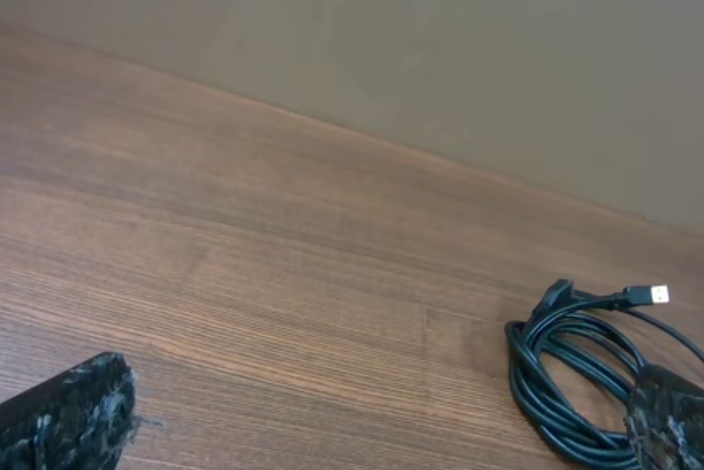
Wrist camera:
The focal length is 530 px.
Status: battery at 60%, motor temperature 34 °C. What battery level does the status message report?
The battery is at 60%.
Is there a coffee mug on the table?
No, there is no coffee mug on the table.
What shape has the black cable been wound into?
A looped coil
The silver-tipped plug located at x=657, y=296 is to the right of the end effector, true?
Yes.
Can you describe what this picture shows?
A coiled black cable with a silver-tipped plug lies on a brown wood-grain surface, with dark, scuffed gripper fingers at the lower corners and a plain greyish area at the top.
